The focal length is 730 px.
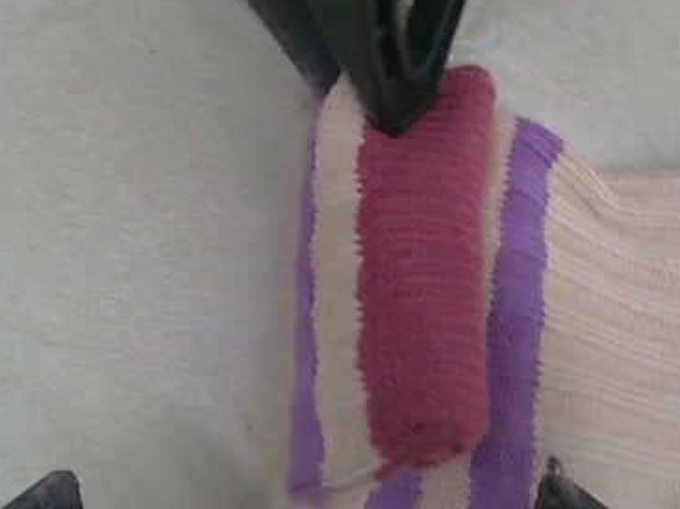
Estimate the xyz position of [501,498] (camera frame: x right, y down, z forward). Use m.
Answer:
(0.032, 0.049, 0.147)

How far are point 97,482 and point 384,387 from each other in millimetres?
54

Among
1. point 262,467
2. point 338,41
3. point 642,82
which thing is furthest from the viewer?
point 642,82

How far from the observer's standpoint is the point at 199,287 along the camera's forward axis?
142 mm

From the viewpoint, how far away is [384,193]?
137 mm

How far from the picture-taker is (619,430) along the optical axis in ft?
0.534

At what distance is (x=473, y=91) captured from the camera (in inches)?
5.87

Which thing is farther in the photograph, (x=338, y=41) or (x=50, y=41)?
(x=50, y=41)

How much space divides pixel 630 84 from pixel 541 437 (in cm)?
9.4

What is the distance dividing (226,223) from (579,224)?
0.263 feet

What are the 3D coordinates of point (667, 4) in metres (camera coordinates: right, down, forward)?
(0.088, -0.067, 0.200)

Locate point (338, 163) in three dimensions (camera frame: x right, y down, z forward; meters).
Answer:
(-0.001, -0.017, 0.141)

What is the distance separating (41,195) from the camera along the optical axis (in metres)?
0.137

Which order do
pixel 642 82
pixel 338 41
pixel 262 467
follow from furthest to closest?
1. pixel 642 82
2. pixel 262 467
3. pixel 338 41

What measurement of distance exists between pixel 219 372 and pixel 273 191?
0.039m

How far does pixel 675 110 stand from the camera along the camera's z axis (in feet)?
0.629

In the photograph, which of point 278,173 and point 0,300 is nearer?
point 0,300

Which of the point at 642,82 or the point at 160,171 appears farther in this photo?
the point at 642,82

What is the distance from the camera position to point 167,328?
0.453ft

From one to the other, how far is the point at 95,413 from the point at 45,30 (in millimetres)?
78

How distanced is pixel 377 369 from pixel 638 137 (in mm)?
101

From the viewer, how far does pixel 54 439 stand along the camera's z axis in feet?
0.417

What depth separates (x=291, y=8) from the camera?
133mm
